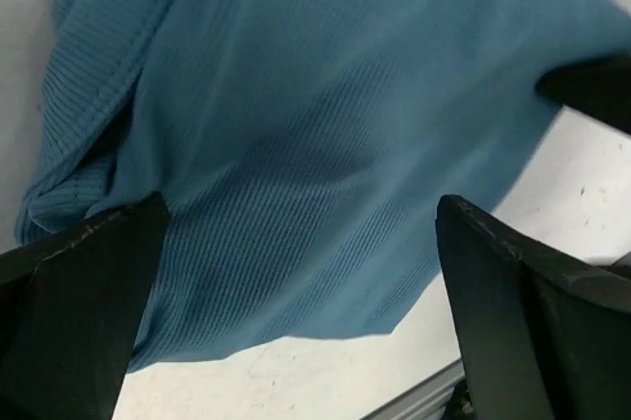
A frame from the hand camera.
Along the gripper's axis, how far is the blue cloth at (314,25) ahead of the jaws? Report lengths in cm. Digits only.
3.3
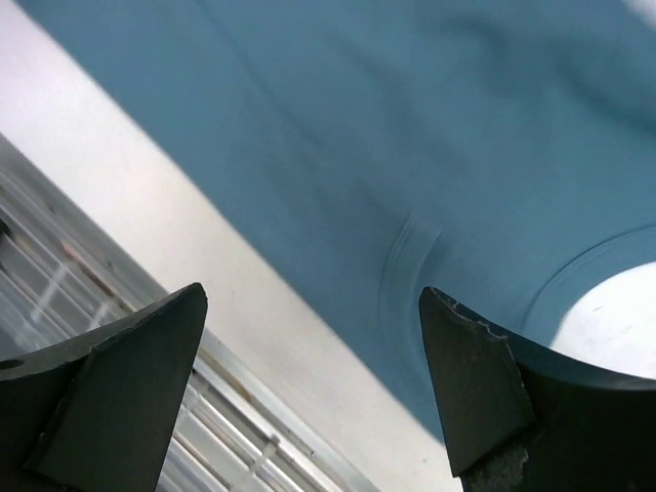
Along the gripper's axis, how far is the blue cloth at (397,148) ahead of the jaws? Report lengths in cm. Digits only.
12.0
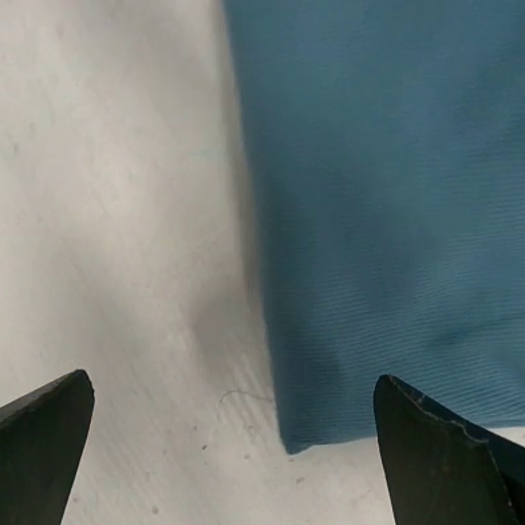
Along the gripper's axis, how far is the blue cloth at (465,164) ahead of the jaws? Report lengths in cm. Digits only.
7.8
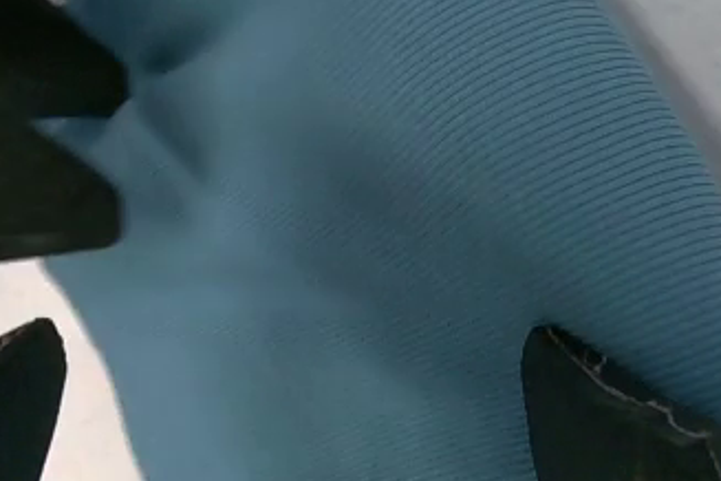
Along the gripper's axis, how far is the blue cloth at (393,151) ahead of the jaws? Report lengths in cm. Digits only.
4.0
